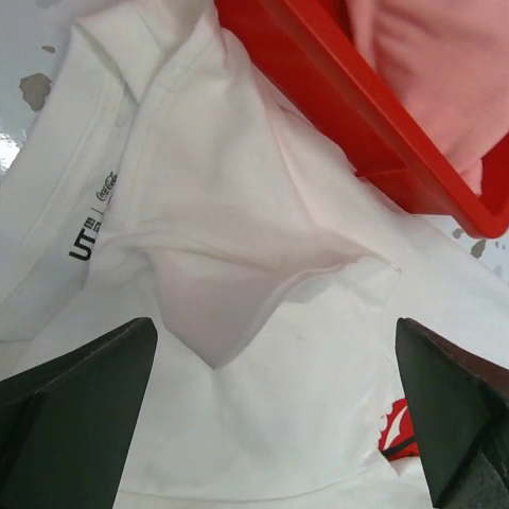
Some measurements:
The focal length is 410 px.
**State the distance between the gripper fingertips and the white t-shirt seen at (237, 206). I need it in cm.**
Something like 11.0 cm.

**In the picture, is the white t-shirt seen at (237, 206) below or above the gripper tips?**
The white t-shirt seen at (237, 206) appears above the gripper tips in the picture.

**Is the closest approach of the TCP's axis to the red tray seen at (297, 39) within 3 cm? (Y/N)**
N.

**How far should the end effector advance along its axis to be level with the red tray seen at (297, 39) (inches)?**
Around 4.3 in forward.

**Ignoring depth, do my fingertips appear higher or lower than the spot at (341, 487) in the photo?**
The fingertips are higher in the photo.

